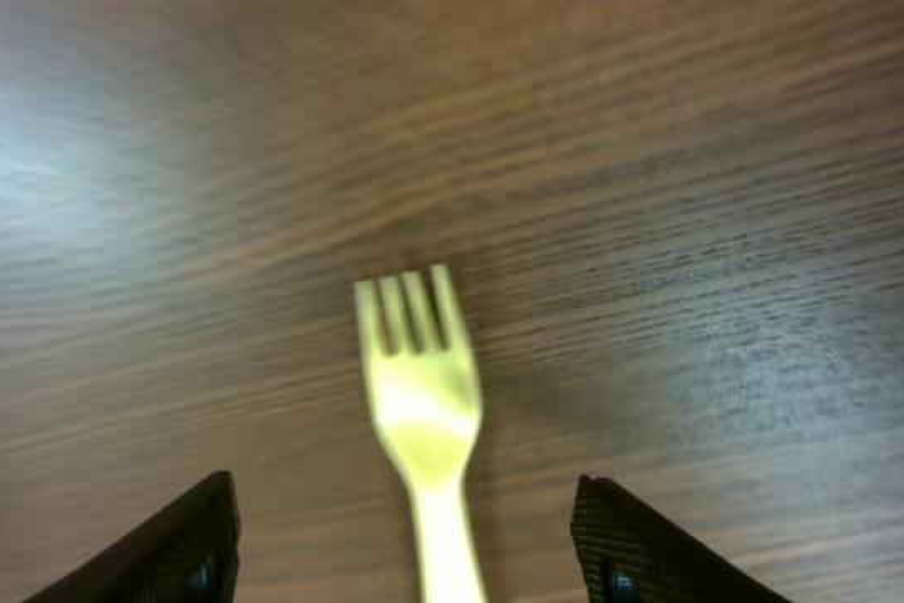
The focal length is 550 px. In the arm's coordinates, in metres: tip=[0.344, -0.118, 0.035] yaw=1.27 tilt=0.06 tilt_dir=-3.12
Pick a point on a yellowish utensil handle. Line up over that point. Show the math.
Yellowish utensil handle: pixel (437, 558)
Going straight down, the gripper lands at: (424, 378)
Gap right in the picture ≈ 0.004 m
Gap up in the picture ≈ -0.060 m
Picture right, in the arm's axes = (cos(yaw), sin(yaw)) = (cos(1.27), sin(1.27)) = (0.296, 0.955)
Picture up, in the arm's axes = (-sin(yaw), cos(yaw)) = (-0.955, 0.296)
Move = gap right × picture right + gap up × picture up = 0.004 × (0.296, 0.955) + (-0.060) × (-0.955, 0.296) = (0.058, -0.014) m
Goal = tip + move = (0.344, -0.118) + (0.058, -0.014) = (0.402, -0.132) m
Length of the move = √(0.058² + (-0.014)²) = 0.060 m
Lined up to begin with (within 0.02 m)? 0.060 ≥ 0.02, so no
